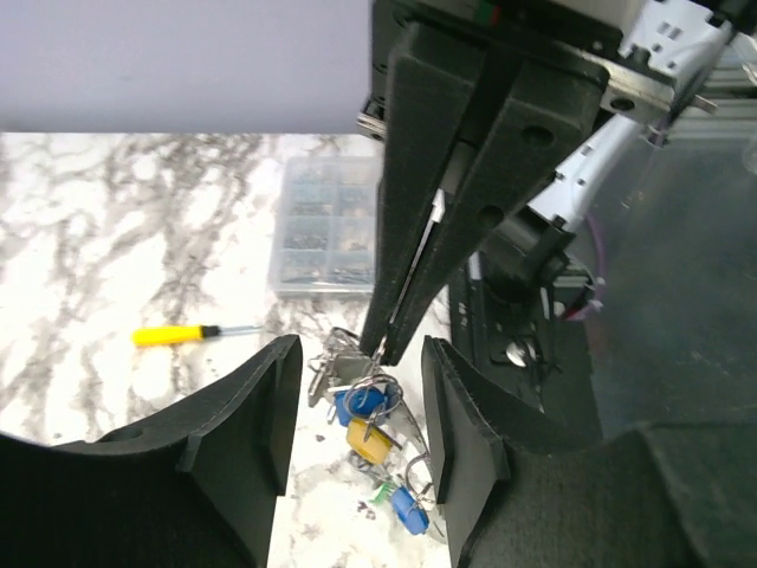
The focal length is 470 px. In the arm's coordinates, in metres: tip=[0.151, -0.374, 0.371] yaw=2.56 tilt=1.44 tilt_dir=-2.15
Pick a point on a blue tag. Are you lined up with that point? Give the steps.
Blue tag: at (363, 401)
Where the gripper would land if lowered straight down: (367, 396)
Gap right in the image ≈ -0.002 m
Gap up in the image ≈ -0.001 m
Image right, in the arm's axes = (cos(yaw), sin(yaw)) = (cos(2.56), sin(2.56)) = (-0.836, 0.549)
Image up, in the arm's axes = (-sin(yaw), cos(yaw)) = (-0.549, -0.836)
Move = gap right · image right + gap up · image up = -0.002 · (-0.836, 0.549) + (-0.001) · (-0.549, -0.836) = (0.002, 0.000) m
New position = tip + move = (0.151, -0.374) + (0.002, 0.000) = (0.153, -0.374) m
Length of the move = √(0.002² + 0.000²) = 0.002 m
Lined up (within 0.02 m)? 0.002 < 0.02, so yes
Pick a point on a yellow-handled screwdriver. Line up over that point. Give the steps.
Yellow-handled screwdriver: at (172, 334)
Where the gripper would land if lowered straight down: (367, 396)
Gap right in the image ≈ -0.236 m
Gap up in the image ≈ 0.177 m
Image right, in the arm's axes = (cos(yaw), sin(yaw)) = (cos(2.56), sin(2.56)) = (-0.836, 0.549)
Image up, in the arm's axes = (-sin(yaw), cos(yaw)) = (-0.549, -0.836)
Move = gap right · image right + gap up · image up = -0.236 · (-0.836, 0.549) + 0.177 · (-0.549, -0.836) = (0.100, -0.278) m
New position = tip + move = (0.151, -0.374) + (0.100, -0.278) = (0.251, -0.652) m
Length of the move = √(0.100² + (-0.278)²) = 0.295 m
Lined up before moving (within 0.02 m)? 0.295 ≥ 0.02, so no
